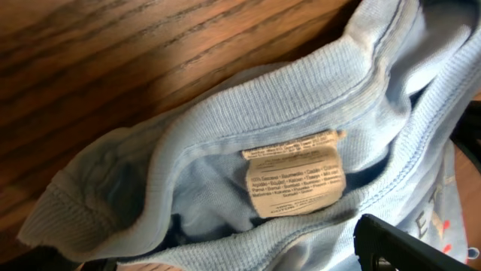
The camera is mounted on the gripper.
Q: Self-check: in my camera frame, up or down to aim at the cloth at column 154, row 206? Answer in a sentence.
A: Go up.
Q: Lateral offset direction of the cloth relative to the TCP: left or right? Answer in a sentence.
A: That's left.
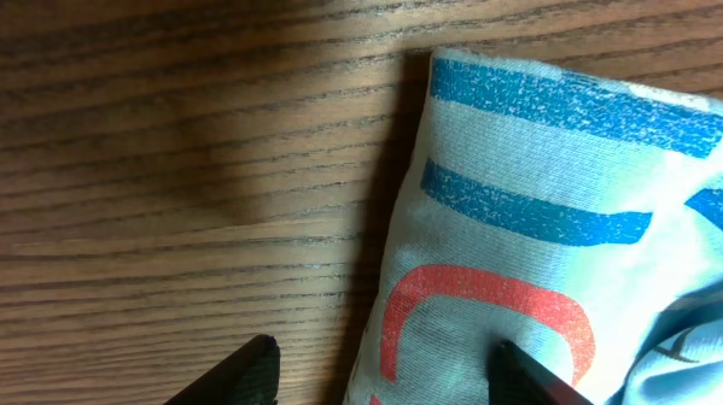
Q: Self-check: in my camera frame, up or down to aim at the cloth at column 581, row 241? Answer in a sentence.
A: Go up.
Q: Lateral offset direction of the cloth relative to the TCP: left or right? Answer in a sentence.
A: That's right.
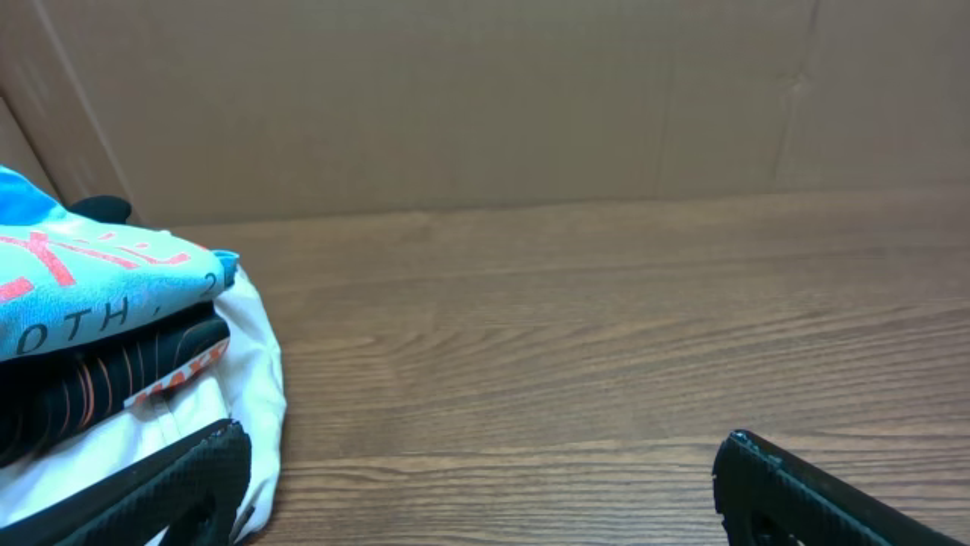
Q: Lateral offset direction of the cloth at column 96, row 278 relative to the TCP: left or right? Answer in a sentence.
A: That's left.
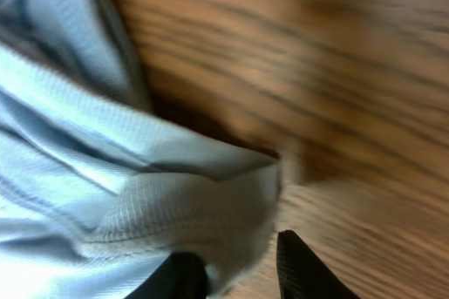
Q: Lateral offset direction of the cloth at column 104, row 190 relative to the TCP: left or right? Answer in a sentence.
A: That's left.
